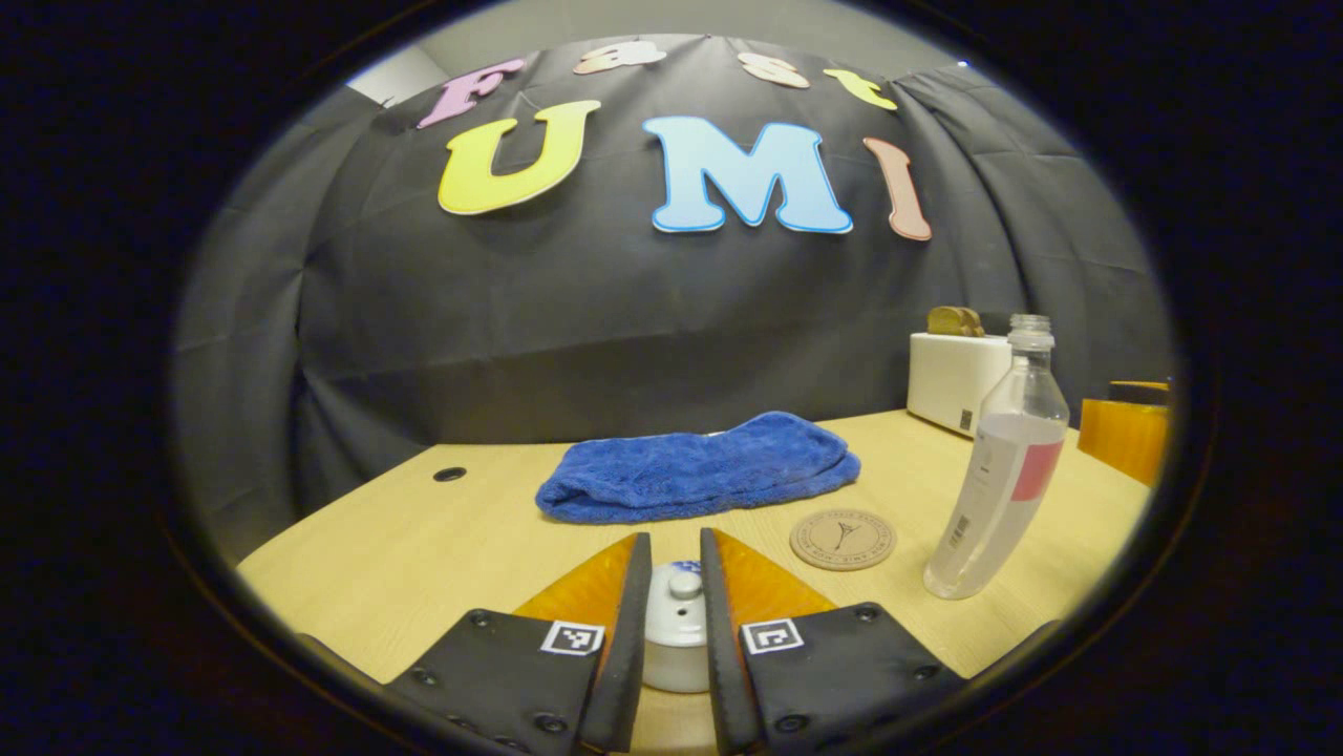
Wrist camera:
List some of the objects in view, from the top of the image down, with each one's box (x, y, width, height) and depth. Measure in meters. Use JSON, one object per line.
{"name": "colorful letter sign", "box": [439, 100, 161, 115], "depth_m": 0.454}
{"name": "colorful letter sign", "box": [643, 117, 209, 116], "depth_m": 0.495}
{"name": "colorful letter sign", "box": [862, 138, 70, 102], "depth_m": 0.511}
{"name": "blue towel", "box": [536, 412, 324, 111], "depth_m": 0.383}
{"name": "round brown coaster", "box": [790, 509, 105, 62], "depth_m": 0.232}

